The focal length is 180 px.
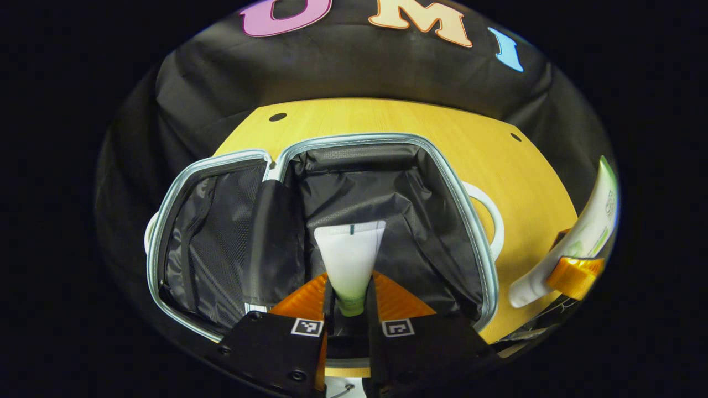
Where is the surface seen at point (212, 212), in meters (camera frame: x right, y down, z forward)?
(-0.242, 0.020, 0.232)

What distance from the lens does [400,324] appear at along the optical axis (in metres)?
0.059

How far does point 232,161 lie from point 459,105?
72.4cm

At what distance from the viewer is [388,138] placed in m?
0.248

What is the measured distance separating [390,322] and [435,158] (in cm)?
23.7

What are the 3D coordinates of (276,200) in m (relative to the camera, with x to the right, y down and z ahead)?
(-0.090, -0.003, 0.192)

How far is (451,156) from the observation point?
345 mm

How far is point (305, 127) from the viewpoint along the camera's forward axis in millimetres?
401

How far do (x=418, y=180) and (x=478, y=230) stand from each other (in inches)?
5.18

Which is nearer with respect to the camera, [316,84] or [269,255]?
[269,255]

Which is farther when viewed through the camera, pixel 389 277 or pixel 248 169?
pixel 248 169

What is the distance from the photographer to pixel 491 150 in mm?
381

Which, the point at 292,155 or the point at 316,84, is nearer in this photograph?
the point at 292,155

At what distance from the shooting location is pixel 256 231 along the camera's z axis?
0.517 feet

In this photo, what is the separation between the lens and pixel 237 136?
39.6cm

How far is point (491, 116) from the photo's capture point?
481 mm

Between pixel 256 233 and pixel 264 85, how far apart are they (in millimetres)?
577
